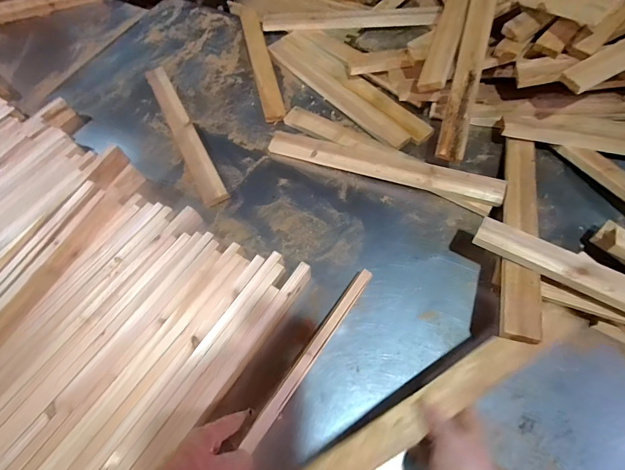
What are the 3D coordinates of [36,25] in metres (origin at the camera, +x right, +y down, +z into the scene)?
(-0.893, -0.675, 1.074)

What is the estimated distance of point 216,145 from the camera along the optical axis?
80.1 cm

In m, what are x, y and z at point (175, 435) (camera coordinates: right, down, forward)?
(-0.204, 0.298, 0.488)

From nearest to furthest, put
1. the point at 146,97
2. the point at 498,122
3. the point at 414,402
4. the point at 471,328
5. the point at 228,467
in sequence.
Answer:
1. the point at 228,467
2. the point at 414,402
3. the point at 471,328
4. the point at 498,122
5. the point at 146,97

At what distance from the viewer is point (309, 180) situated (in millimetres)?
737

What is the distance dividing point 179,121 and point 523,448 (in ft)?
3.073

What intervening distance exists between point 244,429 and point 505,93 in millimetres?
874

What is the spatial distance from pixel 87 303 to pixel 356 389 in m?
0.495

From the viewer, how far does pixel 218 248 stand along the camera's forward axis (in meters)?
0.628

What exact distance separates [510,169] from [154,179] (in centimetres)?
77.3

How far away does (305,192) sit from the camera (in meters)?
0.725

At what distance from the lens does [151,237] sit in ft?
2.110

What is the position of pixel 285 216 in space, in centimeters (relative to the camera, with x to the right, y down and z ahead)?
(-5.9, -3.8, 70.5)

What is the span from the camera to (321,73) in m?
0.892

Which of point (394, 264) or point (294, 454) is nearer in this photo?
point (294, 454)

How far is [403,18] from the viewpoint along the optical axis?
98.2 cm

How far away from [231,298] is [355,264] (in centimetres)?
24.2

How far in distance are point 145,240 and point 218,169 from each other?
9.10 inches

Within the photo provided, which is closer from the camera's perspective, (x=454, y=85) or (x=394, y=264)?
(x=394, y=264)

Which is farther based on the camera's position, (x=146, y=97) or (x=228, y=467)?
(x=146, y=97)

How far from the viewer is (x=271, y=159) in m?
0.773

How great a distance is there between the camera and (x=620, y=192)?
66.4 centimetres

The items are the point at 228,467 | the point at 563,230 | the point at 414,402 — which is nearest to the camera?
the point at 228,467
